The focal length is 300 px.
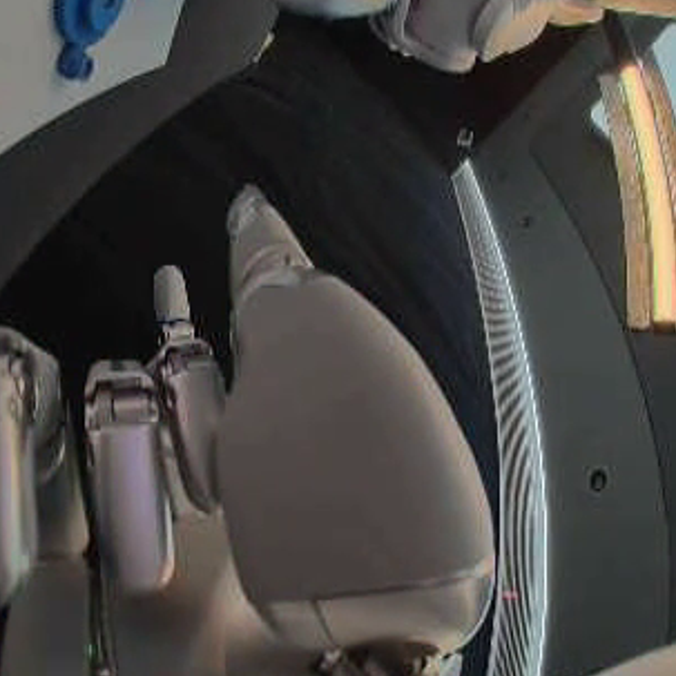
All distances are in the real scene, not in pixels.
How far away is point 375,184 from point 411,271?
406 millimetres

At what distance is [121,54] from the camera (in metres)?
0.166

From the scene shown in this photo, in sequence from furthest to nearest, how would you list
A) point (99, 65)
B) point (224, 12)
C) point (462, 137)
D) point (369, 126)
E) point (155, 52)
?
point (462, 137), point (369, 126), point (224, 12), point (155, 52), point (99, 65)

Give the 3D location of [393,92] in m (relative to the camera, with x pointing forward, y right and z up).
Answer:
(2.185, 0.543, 1.576)

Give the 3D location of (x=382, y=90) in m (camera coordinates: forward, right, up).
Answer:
(2.174, 0.451, 1.588)

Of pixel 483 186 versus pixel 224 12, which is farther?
pixel 483 186

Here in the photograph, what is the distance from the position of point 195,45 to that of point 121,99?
145 millimetres

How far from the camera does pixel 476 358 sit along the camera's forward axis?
154.4 centimetres

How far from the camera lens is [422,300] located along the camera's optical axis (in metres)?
1.377

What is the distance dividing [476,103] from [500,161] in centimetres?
46.3

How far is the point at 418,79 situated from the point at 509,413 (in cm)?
204.6

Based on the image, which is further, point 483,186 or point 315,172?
point 483,186

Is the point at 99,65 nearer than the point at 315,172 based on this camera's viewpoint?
Yes

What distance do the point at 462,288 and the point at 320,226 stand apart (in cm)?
102.6

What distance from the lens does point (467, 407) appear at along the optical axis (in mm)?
1343

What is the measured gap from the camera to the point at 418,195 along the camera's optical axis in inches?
70.62

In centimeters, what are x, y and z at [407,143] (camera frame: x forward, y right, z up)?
(204.6, 55.4, 111.0)

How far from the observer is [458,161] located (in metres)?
2.526

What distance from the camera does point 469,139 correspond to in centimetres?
238.7

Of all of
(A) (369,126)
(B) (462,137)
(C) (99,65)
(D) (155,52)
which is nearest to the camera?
(C) (99,65)

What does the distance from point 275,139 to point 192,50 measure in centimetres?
87.8

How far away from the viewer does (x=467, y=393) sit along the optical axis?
4.514 feet

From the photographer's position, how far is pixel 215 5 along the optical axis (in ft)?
0.892
